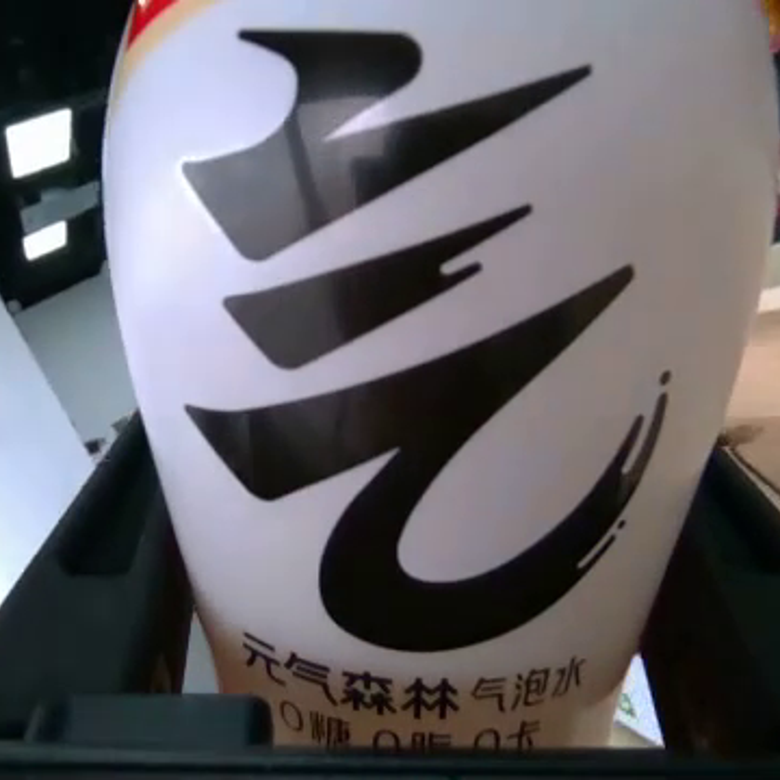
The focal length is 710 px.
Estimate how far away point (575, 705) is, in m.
0.08
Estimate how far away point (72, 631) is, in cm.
7.2
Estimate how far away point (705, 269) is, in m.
0.06
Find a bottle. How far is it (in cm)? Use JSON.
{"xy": [375, 388], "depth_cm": 6.1}
